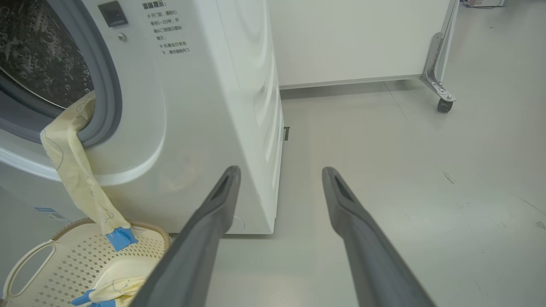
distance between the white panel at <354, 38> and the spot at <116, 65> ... 692 millimeters
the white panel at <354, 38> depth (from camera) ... 679 millimeters
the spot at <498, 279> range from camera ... 329 millimeters
